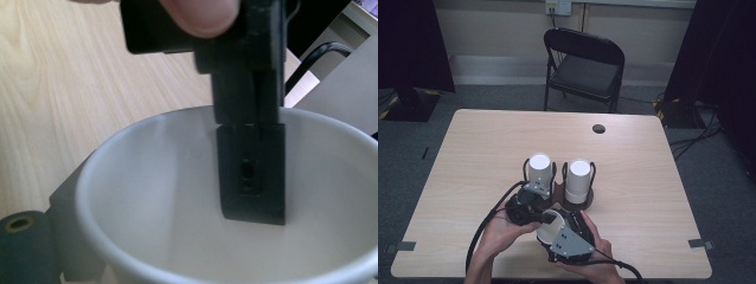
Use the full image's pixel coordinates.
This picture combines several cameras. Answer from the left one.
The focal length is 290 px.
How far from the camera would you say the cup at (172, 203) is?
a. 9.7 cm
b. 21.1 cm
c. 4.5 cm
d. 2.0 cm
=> a. 9.7 cm
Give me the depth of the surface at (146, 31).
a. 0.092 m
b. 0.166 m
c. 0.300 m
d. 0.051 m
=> a. 0.092 m
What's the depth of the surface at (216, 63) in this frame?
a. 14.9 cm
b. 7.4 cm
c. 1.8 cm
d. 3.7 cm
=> b. 7.4 cm
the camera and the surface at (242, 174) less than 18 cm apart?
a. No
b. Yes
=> b. Yes
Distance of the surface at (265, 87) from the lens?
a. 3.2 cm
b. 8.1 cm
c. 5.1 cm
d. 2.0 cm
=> b. 8.1 cm
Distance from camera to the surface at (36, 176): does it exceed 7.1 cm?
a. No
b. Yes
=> b. Yes
